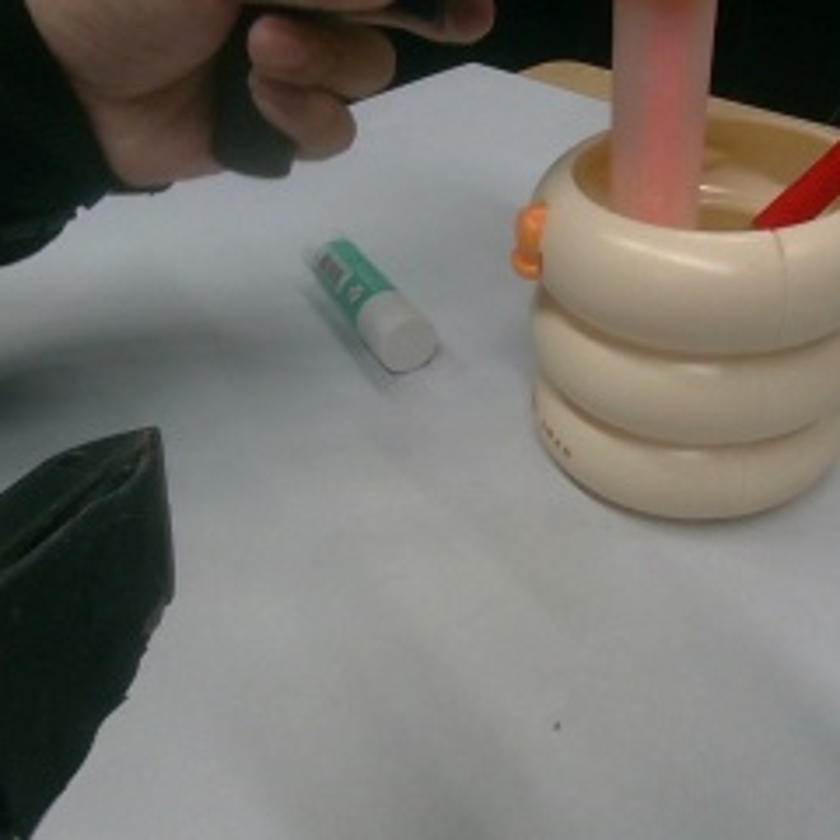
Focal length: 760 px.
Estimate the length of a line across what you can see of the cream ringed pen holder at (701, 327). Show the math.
Physical size ≈ 12.7 cm
Opposite edges: (626, 507), (748, 120)
Size in the image = sqrt((748 - 626)^2 + (507 - 120)^2) = 406 px
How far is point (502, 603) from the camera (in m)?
0.227
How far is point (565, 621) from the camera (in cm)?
22.0
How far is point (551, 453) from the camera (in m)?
0.252
